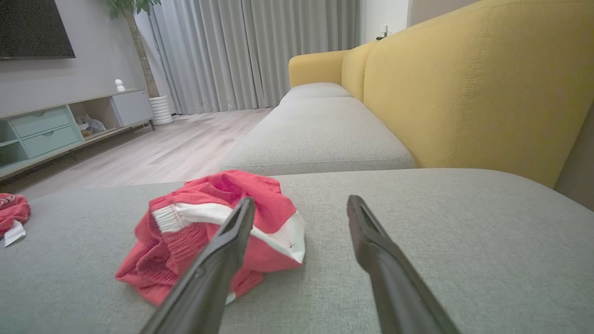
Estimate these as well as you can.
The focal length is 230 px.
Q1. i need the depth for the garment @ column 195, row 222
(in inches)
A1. 7.2 inches

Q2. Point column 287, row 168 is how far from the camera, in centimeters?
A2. 60.7 centimeters

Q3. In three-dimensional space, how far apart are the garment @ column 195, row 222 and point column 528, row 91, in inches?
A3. 25.8 inches

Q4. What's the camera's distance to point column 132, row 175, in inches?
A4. 60.9 inches

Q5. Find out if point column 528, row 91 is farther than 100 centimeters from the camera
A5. No

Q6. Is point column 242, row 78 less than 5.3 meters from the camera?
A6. Yes

